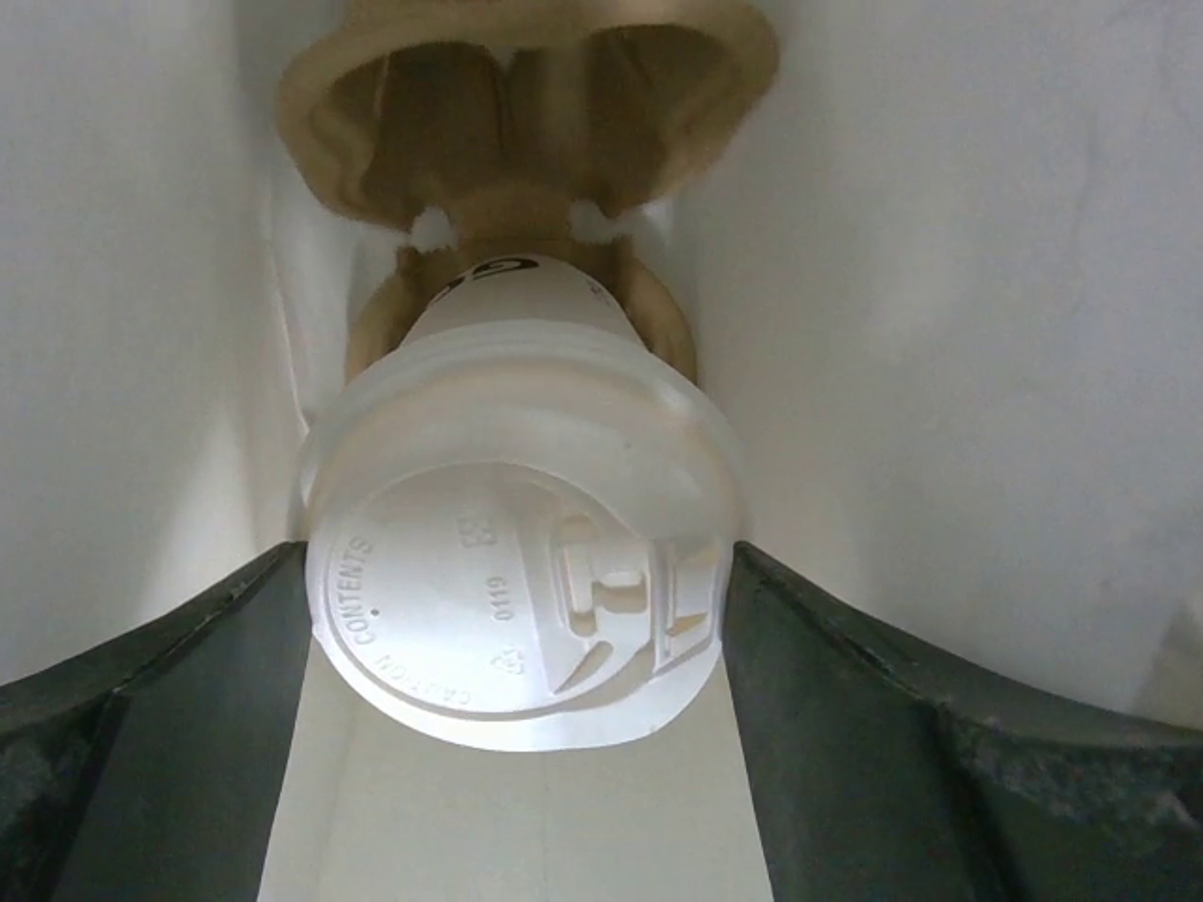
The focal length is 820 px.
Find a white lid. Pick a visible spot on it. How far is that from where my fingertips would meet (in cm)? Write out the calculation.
Where the fingertips would meet: pixel (516, 560), depth ~ 14.9 cm
White lid: pixel (521, 493), depth ~ 13.1 cm
Ahead = object depth - fingertip depth = 13.1 - 14.9 = -1.8 cm
Right of the fingertips ~ 0.1 cm
Down from the fingertips ~ -1.3 cm
Distance = sqrt(ahead**2 + right**2 + down**2) = sqrt((-1.8)**2 + 0.1**2 + (-1.3)**2) = 2.2 cm
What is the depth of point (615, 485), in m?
0.130
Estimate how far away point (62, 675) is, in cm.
8.9
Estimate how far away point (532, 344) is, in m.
0.132
